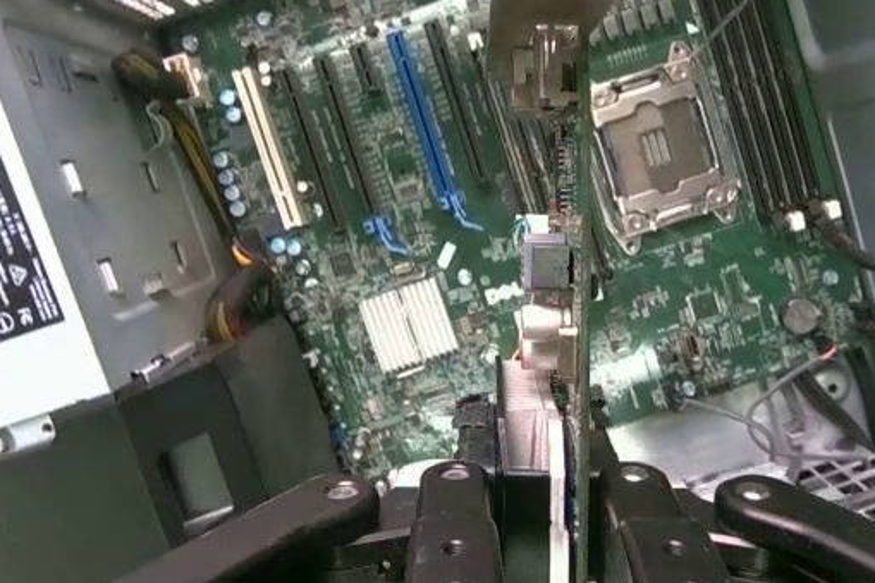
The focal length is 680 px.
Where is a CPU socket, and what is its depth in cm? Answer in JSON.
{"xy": [667, 171], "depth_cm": 36.9}
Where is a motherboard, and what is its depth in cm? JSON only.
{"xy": [384, 174], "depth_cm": 36.7}
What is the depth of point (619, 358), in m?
0.378
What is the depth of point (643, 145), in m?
0.368
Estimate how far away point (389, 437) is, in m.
0.377
